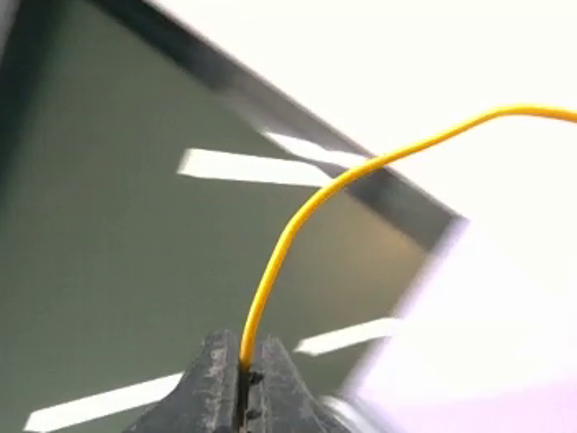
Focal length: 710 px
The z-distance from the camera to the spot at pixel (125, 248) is 125.7cm.
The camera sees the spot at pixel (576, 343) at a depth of 68.8cm.
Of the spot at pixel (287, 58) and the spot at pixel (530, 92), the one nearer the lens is the spot at pixel (530, 92).
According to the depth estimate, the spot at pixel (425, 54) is 86.3cm from the camera.
